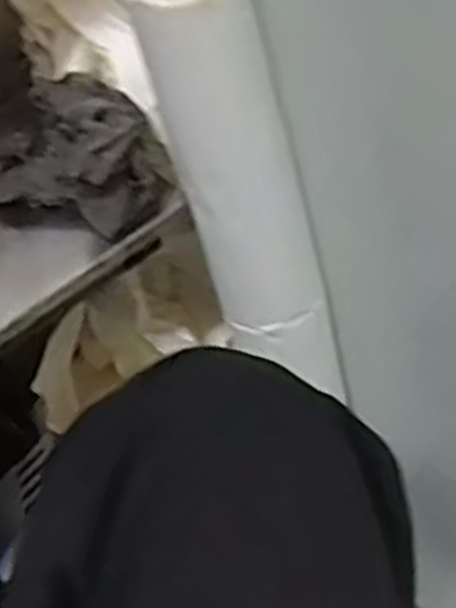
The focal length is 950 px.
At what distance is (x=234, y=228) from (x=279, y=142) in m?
0.061

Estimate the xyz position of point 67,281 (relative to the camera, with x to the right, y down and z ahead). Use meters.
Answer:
(-0.098, -0.013, 0.572)

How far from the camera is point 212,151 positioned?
1.893ft

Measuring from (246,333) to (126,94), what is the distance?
171 millimetres

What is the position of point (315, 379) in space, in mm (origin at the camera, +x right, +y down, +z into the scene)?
(60, 53, 661)

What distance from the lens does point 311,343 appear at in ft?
2.113

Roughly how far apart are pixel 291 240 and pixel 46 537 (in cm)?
30.7

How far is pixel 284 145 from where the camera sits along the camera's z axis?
591 mm

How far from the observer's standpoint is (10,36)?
2.200 feet

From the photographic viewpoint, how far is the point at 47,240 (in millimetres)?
597

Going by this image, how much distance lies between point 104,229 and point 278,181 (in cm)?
11.4

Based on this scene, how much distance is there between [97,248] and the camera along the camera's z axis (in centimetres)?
58.2

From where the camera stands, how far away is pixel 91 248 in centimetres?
58.2

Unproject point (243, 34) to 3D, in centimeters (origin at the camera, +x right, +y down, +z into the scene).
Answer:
(0.8, -14.9, 54.3)

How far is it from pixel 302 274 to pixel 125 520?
1.023 ft

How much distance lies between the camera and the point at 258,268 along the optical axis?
0.630m

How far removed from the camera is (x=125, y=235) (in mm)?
581
